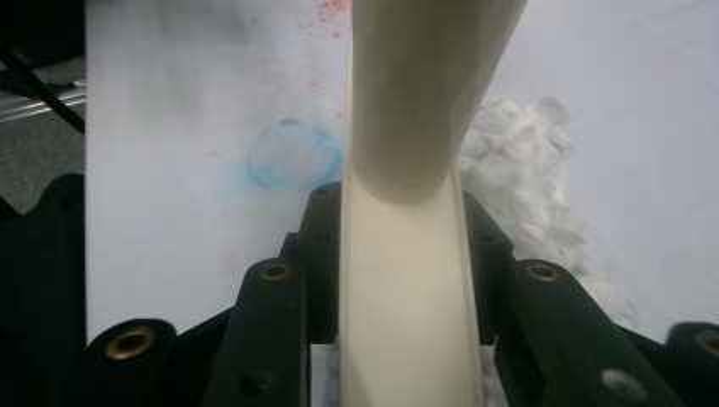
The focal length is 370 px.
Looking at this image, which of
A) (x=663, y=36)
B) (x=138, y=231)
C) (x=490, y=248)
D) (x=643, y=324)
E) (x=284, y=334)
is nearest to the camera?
(x=284, y=334)

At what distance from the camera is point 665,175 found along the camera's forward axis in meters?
0.18

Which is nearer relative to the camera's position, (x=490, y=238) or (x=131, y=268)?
(x=490, y=238)

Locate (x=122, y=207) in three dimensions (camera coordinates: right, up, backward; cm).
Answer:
(-11.8, -0.2, -18.3)

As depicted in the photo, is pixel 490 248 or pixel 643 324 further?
pixel 643 324

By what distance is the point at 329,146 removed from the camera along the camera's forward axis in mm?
197

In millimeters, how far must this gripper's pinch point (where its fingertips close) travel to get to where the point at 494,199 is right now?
84

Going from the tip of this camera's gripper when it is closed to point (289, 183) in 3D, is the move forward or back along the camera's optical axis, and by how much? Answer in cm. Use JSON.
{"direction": "forward", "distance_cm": 7.4}

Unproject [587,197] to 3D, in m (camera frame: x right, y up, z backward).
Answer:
(0.112, 0.003, -0.180)

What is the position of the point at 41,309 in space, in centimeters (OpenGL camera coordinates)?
(-17.8, -6.0, -20.5)

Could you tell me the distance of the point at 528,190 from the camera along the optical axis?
17.8 cm

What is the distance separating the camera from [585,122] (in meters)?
0.20

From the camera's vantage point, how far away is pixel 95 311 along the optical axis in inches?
6.24

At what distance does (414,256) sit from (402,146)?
0.02 meters

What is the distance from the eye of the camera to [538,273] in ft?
0.24

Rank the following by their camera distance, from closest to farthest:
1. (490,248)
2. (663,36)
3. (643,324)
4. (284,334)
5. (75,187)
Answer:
(284,334), (490,248), (643,324), (663,36), (75,187)

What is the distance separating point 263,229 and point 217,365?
127 millimetres

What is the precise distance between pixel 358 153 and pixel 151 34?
0.23 meters

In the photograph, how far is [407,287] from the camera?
0.247ft

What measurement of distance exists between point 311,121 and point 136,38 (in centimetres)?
14.2

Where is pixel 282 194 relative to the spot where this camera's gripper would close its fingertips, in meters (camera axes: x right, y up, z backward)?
(-0.047, 0.011, -0.072)

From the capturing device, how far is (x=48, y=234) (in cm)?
23.3

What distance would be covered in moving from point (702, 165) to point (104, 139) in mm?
319

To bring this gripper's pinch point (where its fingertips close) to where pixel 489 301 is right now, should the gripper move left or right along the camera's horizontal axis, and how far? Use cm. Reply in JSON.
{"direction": "right", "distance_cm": 1.9}

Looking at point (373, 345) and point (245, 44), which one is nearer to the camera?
point (373, 345)

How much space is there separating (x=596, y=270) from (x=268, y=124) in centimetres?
17.7

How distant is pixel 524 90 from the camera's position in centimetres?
21.5
